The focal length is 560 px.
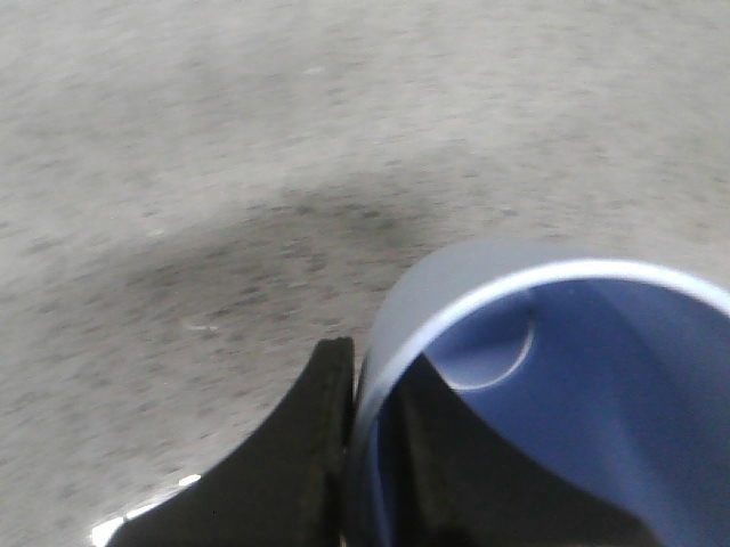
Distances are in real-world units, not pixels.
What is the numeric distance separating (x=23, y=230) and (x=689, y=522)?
0.228m

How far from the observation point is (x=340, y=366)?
0.105m

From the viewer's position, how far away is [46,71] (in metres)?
0.220

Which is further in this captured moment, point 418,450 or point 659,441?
point 659,441

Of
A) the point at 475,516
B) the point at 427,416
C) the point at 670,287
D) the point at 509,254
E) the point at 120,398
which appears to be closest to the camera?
the point at 475,516

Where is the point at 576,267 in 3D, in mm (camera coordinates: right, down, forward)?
(47, 4, 124)

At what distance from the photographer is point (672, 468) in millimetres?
133

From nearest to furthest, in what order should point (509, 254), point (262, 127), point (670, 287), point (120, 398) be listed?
point (670, 287) → point (509, 254) → point (120, 398) → point (262, 127)

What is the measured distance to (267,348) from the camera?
0.735 feet

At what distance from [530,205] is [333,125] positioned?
0.095 m

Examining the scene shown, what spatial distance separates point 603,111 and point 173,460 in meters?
0.241

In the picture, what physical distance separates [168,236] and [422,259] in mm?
104

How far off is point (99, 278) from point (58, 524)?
8.9 cm

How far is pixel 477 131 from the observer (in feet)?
0.831

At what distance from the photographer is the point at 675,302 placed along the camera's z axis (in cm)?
13.1

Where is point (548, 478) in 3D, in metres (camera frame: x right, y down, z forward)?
(0.023, 0.029, 0.070)

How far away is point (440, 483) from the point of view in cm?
6.9

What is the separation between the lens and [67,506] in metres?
0.204

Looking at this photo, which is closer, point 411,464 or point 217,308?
point 411,464

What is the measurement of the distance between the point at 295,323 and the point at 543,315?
0.097 metres

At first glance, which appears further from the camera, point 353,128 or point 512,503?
point 353,128

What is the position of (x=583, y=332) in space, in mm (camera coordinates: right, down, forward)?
(64, 25, 166)

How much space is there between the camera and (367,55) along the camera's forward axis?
24.8cm
